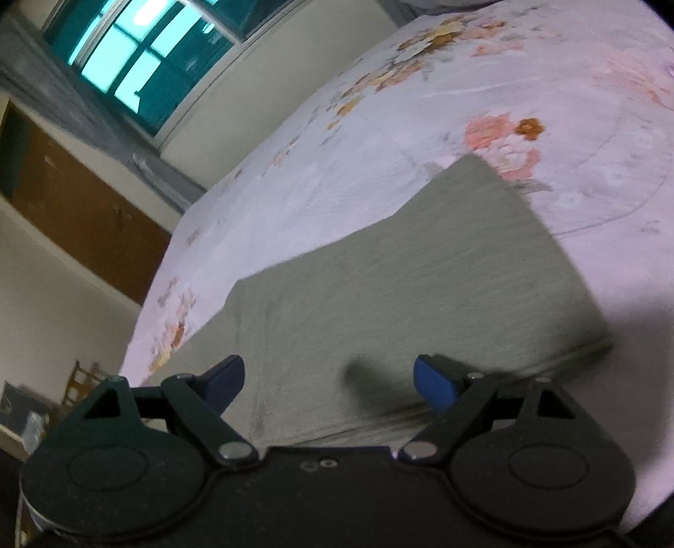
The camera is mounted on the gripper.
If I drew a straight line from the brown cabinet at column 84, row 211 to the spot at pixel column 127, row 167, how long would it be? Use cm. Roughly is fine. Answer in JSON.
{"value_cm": 63}
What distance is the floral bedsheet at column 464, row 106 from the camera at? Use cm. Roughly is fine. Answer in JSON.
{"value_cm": 30}
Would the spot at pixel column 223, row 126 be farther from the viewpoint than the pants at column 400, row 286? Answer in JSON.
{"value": true}
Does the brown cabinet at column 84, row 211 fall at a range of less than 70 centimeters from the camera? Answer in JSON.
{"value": false}
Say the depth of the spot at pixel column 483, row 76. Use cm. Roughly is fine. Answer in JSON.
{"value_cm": 31}
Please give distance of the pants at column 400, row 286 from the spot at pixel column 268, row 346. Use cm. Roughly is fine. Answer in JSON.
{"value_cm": 14}
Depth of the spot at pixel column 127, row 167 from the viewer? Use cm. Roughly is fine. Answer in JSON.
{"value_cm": 144}
